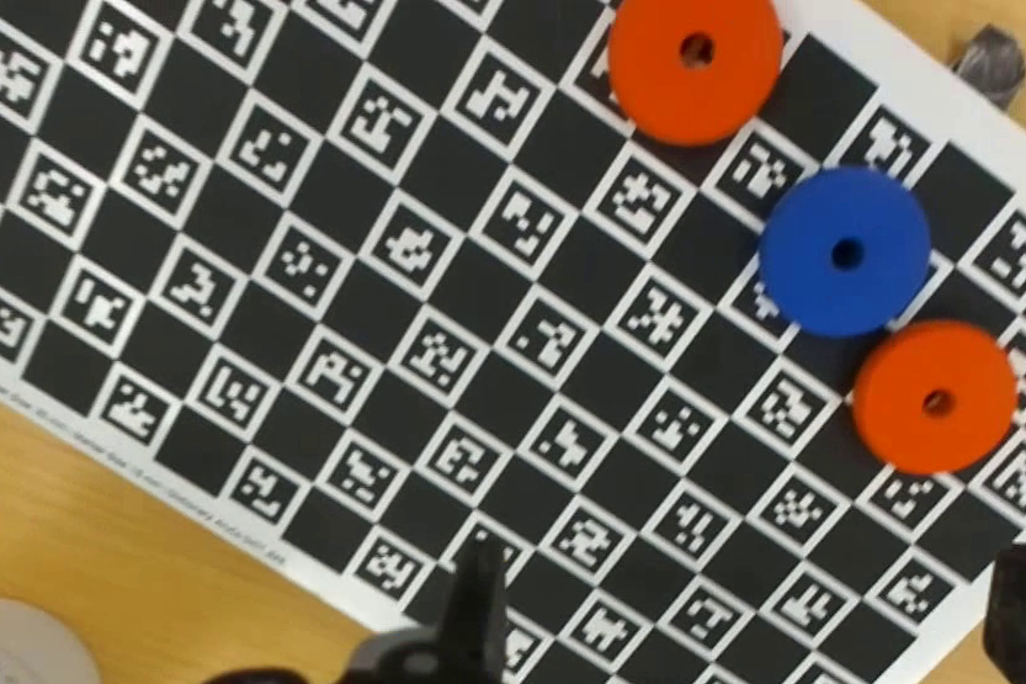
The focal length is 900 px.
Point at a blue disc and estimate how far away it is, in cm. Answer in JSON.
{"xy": [811, 253], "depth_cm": 20.4}
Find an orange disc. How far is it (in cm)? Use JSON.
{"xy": [664, 79], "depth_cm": 19.4}
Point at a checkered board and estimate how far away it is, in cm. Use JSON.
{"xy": [403, 367], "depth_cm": 23.2}
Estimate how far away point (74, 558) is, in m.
0.263
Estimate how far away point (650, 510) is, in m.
0.240
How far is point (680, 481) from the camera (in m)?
0.236
